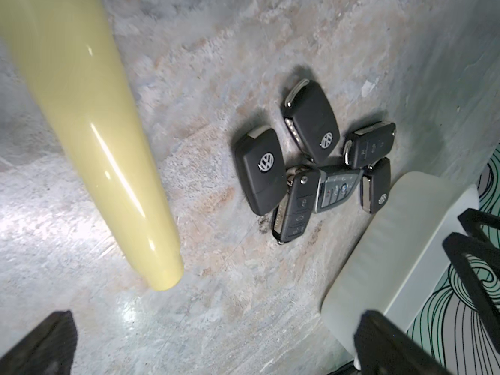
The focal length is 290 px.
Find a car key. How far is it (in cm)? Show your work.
Position in the image: (293, 212)
Endpoints: (283, 243), (307, 167)
Size in the image = sqrt((307 - 283)^2 + (243 - 167)^2) = 80 px
Actual size ≈ 6.4 cm
Distance = focal length * actual size / size in the image = 290 * 6.4 / 80 = 23.2 cm
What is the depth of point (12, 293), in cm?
14.5
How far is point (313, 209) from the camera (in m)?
0.255
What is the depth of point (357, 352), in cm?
9.5
